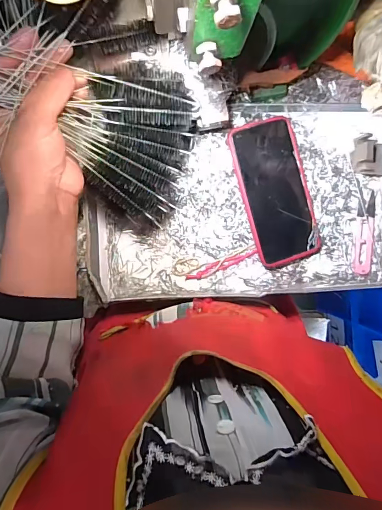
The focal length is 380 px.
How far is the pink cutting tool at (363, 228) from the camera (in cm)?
46.1
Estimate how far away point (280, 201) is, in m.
0.424
